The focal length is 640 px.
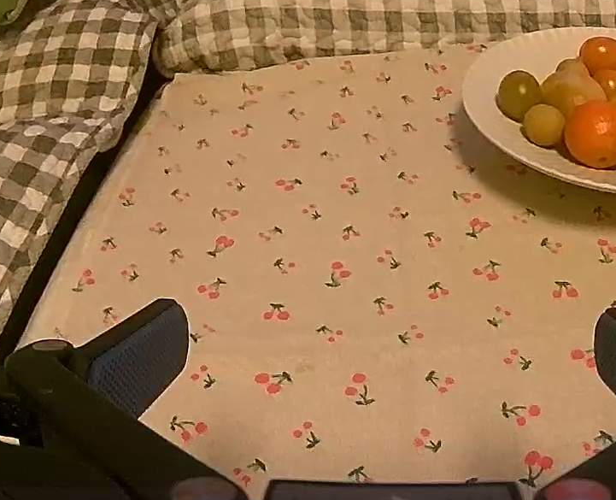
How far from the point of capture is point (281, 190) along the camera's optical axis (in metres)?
0.41

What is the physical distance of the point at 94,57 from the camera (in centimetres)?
46.6

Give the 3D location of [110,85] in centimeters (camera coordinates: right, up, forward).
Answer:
(-15.3, 12.0, 46.0)

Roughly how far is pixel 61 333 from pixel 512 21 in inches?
16.68

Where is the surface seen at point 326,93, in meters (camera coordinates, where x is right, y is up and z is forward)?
(0.013, 0.119, 0.479)

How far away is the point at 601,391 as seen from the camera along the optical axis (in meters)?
0.26

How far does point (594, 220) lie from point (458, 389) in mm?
143

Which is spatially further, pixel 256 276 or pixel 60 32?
pixel 60 32

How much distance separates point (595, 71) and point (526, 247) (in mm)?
161

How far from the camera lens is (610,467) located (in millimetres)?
65

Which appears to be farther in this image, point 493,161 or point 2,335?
point 493,161

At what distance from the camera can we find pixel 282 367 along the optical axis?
0.996 ft

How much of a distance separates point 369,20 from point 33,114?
28.6 cm

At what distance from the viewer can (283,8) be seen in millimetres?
506

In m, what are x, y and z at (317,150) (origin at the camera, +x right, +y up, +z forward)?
(0.006, 0.068, 0.434)

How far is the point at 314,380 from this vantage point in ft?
0.97

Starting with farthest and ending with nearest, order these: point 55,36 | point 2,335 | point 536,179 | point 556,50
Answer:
point 55,36 → point 556,50 → point 536,179 → point 2,335

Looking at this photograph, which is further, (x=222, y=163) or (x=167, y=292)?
(x=222, y=163)

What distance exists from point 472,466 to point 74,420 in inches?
8.19

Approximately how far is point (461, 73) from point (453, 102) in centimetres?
3.7

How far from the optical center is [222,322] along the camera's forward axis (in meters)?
0.33

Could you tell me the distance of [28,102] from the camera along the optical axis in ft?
1.52

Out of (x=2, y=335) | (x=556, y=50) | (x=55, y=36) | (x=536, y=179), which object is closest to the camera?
(x=2, y=335)
